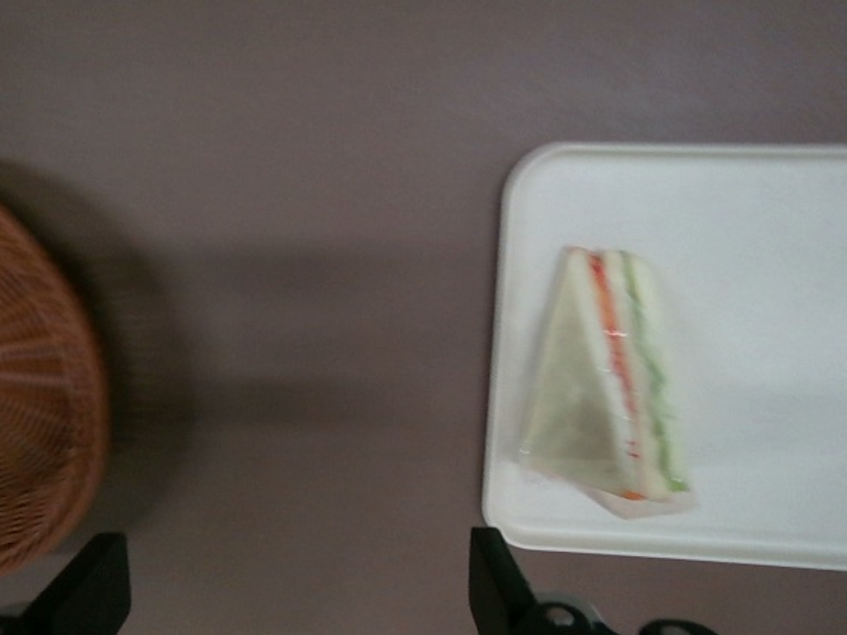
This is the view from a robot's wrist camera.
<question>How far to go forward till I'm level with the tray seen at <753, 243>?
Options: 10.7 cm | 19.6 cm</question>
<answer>19.6 cm</answer>
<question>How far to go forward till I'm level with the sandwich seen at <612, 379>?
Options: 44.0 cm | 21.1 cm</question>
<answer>21.1 cm</answer>
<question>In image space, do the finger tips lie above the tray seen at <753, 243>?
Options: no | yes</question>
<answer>no</answer>
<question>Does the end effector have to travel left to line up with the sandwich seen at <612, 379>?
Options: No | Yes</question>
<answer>No</answer>
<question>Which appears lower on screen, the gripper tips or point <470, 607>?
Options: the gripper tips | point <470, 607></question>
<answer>point <470, 607></answer>
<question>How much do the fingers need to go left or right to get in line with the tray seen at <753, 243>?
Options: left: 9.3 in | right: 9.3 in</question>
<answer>right: 9.3 in</answer>
